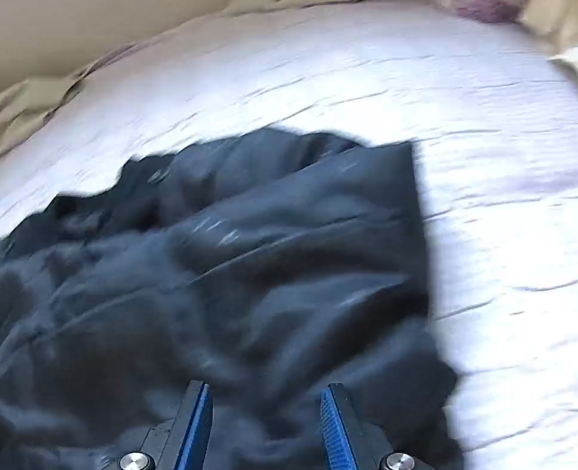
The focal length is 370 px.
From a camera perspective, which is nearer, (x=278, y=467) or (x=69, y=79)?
(x=278, y=467)

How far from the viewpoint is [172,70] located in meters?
0.538

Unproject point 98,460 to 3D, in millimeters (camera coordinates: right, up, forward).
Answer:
(-94, -108, 140)

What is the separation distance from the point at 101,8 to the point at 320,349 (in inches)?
34.31

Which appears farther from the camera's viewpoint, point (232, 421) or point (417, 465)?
point (232, 421)

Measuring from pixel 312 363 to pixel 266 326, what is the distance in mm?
27

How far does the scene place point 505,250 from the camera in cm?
19.8

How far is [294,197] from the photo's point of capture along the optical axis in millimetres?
192

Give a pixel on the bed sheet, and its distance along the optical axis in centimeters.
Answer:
(566, 281), 17.4 centimeters

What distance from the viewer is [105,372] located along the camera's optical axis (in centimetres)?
16.0

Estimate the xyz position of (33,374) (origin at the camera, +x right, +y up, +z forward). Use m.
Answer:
(-0.152, -0.076, 0.169)

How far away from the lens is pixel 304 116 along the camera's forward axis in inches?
13.20

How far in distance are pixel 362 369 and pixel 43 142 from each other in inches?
25.85

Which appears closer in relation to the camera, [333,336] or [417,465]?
[417,465]

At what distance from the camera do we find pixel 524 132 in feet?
0.850

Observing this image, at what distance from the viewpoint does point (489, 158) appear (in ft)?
0.814

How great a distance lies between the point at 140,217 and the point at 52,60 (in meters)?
0.744

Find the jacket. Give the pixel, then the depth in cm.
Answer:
(195, 274), 17.6 cm

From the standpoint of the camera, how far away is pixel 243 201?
7.87 inches
